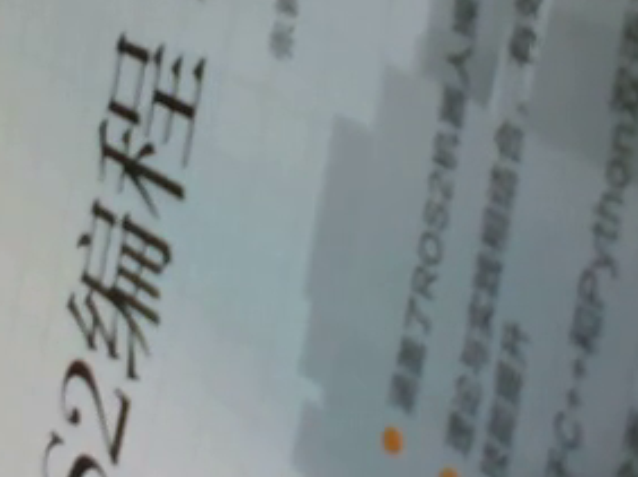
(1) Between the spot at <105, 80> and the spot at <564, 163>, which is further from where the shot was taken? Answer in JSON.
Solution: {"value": "spot at <105, 80>"}
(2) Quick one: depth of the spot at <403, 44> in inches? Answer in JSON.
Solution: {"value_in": 5}
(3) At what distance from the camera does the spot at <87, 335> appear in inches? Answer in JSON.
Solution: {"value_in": 7}
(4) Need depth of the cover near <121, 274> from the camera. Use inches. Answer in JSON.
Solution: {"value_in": 7}
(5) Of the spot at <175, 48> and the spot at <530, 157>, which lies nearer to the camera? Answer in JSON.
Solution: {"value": "spot at <530, 157>"}
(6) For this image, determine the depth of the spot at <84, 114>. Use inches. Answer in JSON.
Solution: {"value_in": 7}
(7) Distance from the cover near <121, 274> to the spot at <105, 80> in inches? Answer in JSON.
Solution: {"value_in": 1}
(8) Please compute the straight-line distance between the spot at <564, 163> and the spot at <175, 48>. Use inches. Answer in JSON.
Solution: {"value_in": 2}
